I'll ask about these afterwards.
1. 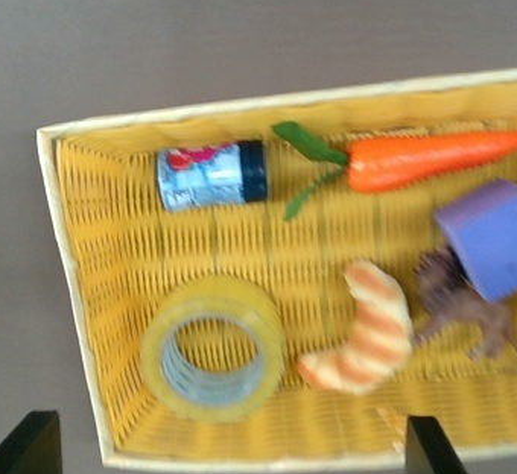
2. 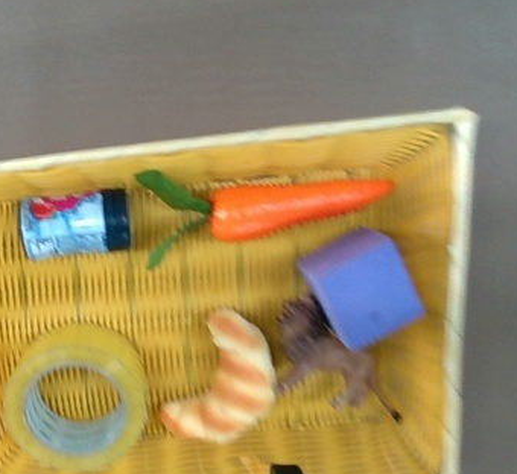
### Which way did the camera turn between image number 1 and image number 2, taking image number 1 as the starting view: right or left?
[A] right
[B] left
A

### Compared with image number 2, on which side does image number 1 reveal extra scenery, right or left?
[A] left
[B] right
A

